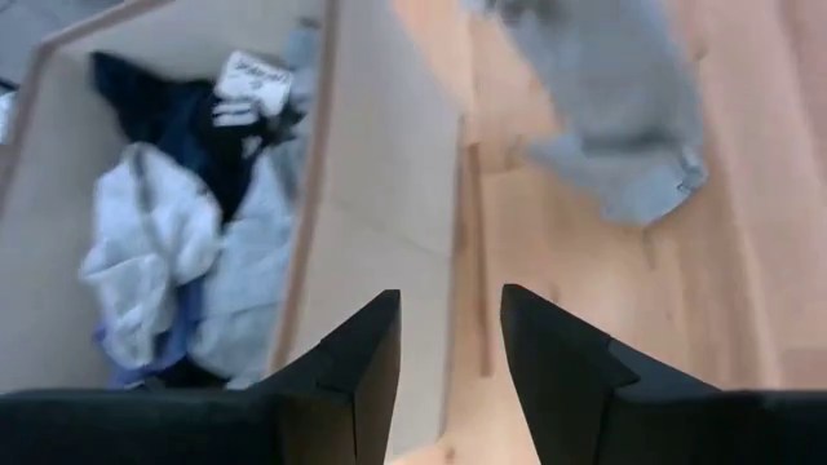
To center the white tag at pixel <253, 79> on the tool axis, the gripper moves 131 mm left and 60 mm up.
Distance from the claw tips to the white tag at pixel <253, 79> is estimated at 272 mm.
